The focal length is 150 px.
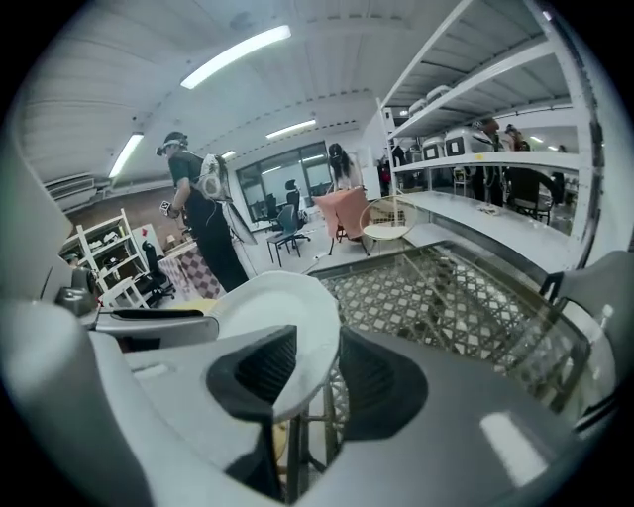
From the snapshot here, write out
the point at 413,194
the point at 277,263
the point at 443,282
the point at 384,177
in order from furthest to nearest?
the point at 384,177
the point at 277,263
the point at 413,194
the point at 443,282

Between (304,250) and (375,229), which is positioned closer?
(375,229)

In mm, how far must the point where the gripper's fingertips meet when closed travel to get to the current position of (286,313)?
38

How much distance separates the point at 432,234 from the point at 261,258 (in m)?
2.80

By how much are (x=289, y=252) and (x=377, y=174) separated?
148.02 inches

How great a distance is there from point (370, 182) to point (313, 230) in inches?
99.38

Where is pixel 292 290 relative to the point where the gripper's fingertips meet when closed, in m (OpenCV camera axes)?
(-0.019, -0.016, 0.035)

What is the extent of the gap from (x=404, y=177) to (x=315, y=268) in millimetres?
4067

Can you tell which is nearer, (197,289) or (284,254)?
(197,289)

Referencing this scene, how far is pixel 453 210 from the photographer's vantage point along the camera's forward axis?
93.3cm

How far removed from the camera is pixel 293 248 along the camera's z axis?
2797mm

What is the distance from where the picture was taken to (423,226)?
75.45 inches

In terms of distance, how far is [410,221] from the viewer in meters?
2.22

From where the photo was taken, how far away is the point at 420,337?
243mm

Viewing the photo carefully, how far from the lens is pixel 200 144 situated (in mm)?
2497

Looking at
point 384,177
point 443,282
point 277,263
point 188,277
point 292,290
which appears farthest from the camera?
point 384,177

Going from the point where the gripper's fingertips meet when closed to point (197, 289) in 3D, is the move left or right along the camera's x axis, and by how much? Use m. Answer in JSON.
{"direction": "left", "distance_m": 1.164}

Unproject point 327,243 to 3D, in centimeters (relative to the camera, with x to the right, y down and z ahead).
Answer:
(14.9, -17.8, 264.1)

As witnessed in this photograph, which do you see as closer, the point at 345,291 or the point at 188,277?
the point at 345,291

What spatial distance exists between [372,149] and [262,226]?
460.6cm

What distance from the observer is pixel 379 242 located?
7.169 ft

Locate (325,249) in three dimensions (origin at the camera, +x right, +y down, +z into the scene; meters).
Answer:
(0.104, -0.066, 2.423)

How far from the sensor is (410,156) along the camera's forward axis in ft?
4.59

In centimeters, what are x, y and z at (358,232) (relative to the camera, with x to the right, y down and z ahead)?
(47.3, -25.3, 175.9)

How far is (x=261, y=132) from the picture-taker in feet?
10.02

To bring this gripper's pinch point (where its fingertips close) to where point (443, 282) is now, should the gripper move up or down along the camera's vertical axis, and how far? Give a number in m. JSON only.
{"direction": "down", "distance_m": 0.031}

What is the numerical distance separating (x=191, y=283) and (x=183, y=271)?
136mm
